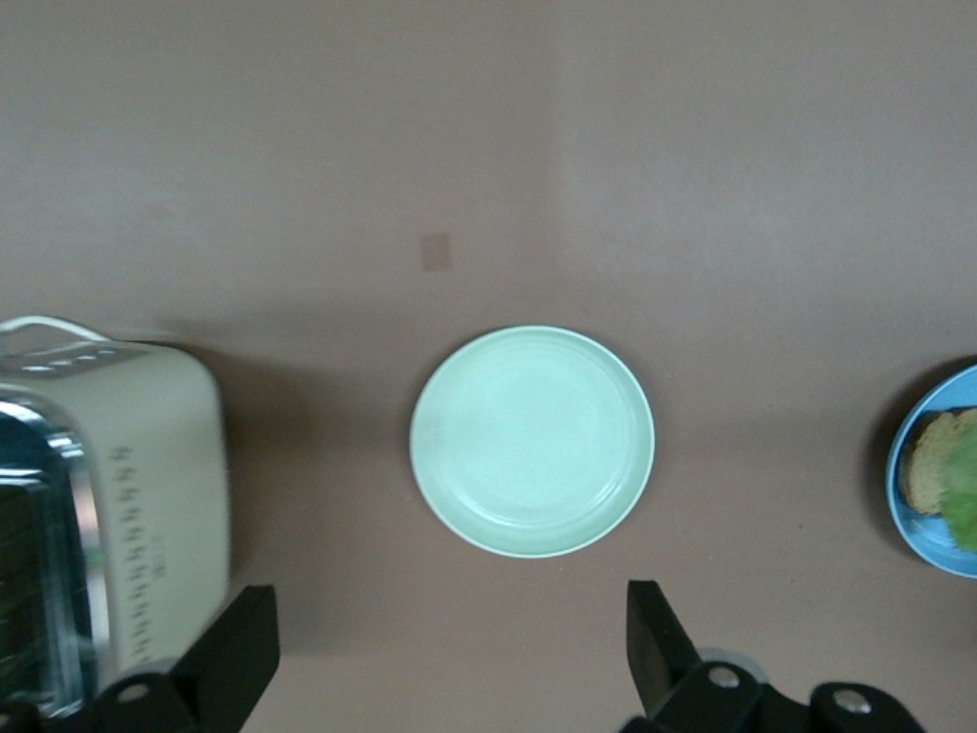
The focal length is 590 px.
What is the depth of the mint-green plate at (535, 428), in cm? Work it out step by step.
Physical size ≈ 20.2 cm
Edge pixels: (411, 441), (654, 441)
Size in the image = 654 − 411 = 243 px
Distance = focal length × physical size ÷ size in the image = 590 × 20.2 ÷ 243 = 49.0 cm
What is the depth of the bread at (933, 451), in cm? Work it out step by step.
Physical size ≈ 8.5 cm
Edge pixels: (910, 506), (950, 412)
Size in the image = √((950 − 910)² + (506 − 412)²) = 102 px
Distance = focal length × physical size ÷ size in the image = 590 × 8.5 ÷ 102 = 49.2 cm
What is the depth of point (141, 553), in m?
0.37
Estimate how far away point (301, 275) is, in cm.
48.2
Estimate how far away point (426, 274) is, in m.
0.48
